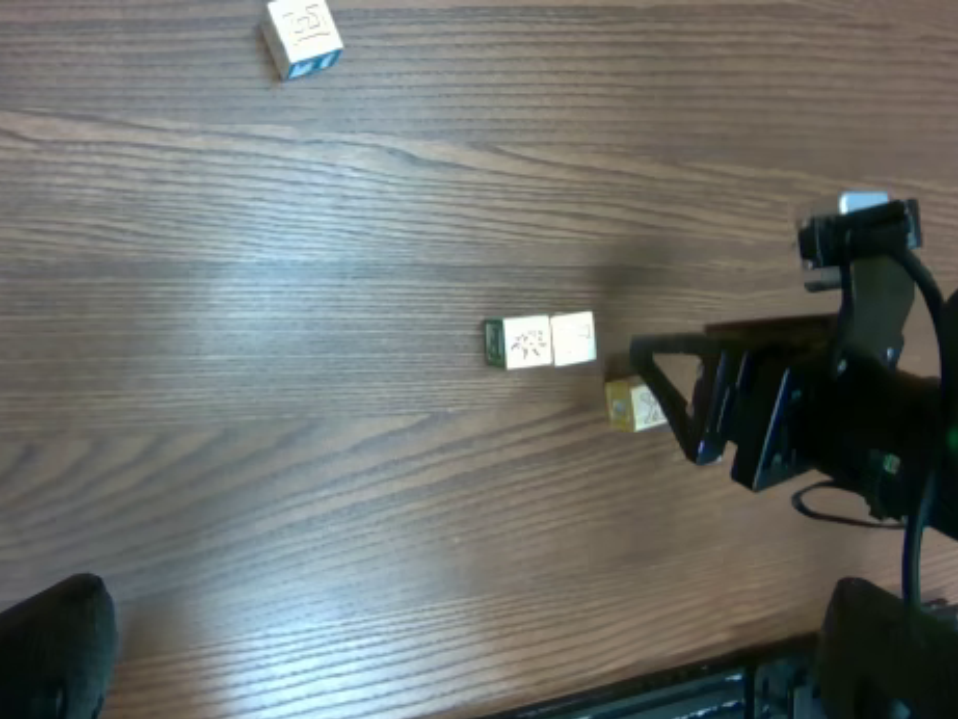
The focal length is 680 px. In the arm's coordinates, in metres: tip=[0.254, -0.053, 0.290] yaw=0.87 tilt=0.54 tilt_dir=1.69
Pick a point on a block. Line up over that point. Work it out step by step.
Block: pixel (300, 32)
Spot straight below the gripper: (251, 397)
Error right in the image ≈ 0.023 m
Error up in the image ≈ 0.187 m
Image right, in the arm's axes = (cos(yaw), sin(yaw)) = (cos(0.87), sin(0.87)) = (0.645, 0.764)
Image up, in the arm's axes = (-sin(yaw), cos(yaw)) = (-0.764, 0.645)
Move = error right × image right + error up × image up = 0.023 × (0.645, 0.764) + 0.187 × (-0.764, 0.645) = (-0.128, 0.138) m
New position = tip + move = (0.254, -0.053) + (-0.128, 0.138) = (0.126, 0.085) m
Length of the move = √((-0.128)² + 0.138²) = 0.188 m
Lined up to begin with (within 0.02 m)? 0.188 ≥ 0.02, so no
